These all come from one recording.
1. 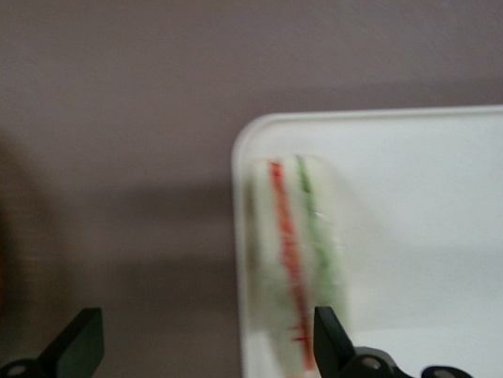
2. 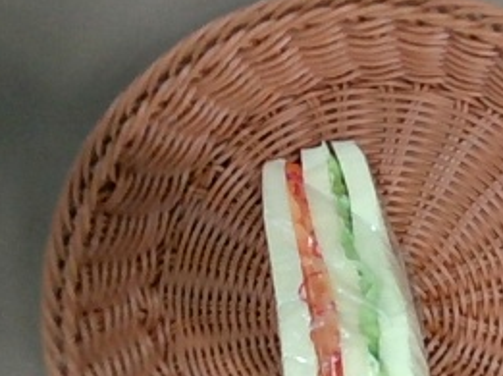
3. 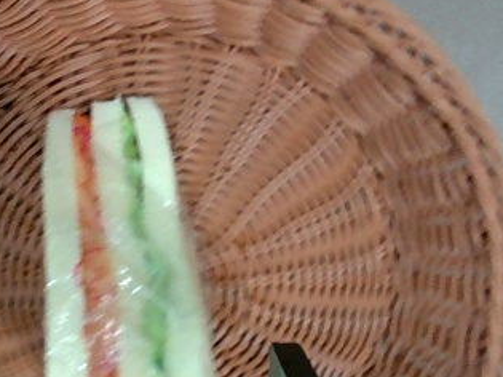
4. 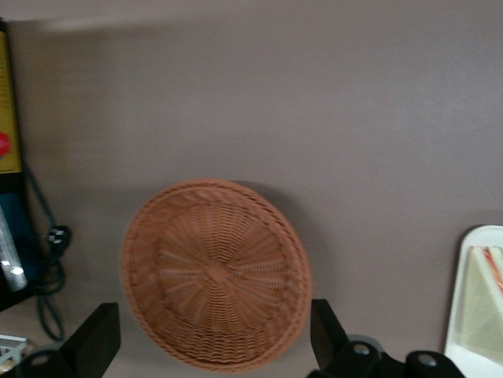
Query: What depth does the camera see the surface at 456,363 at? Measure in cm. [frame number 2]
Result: 35.1 cm.
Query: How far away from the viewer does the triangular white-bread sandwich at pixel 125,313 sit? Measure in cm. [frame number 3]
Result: 19.3 cm.
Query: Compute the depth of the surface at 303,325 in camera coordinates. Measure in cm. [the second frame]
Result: 28.1 cm.
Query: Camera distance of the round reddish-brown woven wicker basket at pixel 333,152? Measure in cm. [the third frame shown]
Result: 27.9 cm.
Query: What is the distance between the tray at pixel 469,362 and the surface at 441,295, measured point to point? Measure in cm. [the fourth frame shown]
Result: 10.5 cm.
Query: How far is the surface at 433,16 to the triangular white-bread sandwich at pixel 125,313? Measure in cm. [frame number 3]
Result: 19.1 cm.
